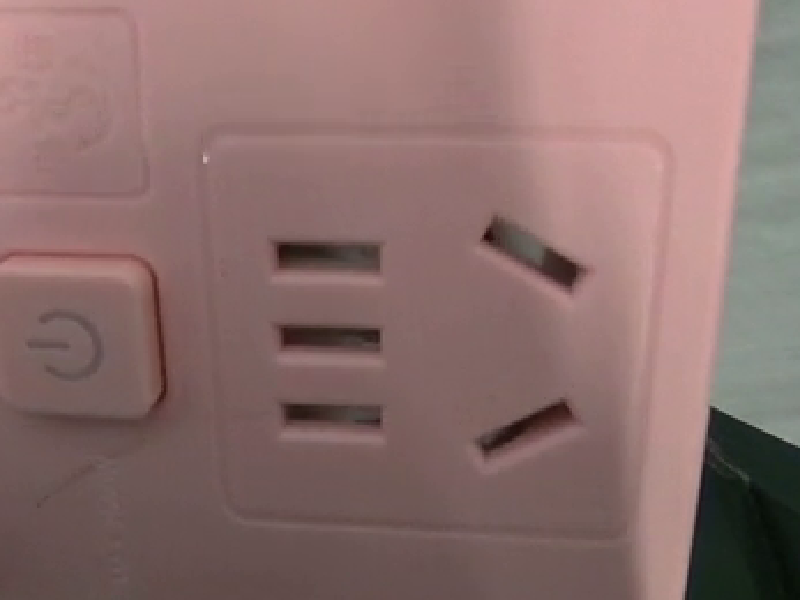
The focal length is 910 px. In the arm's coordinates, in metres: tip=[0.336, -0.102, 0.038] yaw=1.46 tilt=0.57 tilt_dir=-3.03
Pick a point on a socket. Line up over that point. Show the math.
Socket: pixel (346, 199)
Spot straight below the gripper: (332, 356)
Error right in the image: about 0.011 m
Error up in the image: about 0.045 m
Image right, in the arm's axes = (cos(yaw), sin(yaw)) = (cos(1.46), sin(1.46)) = (0.111, 0.994)
Image up, in the arm's axes = (-sin(yaw), cos(yaw)) = (-0.994, 0.111)
Move = error right * image right + error up * image up = 0.011 * (0.111, 0.994) + 0.045 * (-0.994, 0.111) = (-0.044, 0.016) m
New position = tip + move = (0.336, -0.102) + (-0.044, 0.016) = (0.292, -0.086) m
Distance to move = sqrt((-0.044)^2 + 0.016^2) = 0.047 m
Lined up to begin with (within 0.02 m)? 0.047 >= 0.02, so no
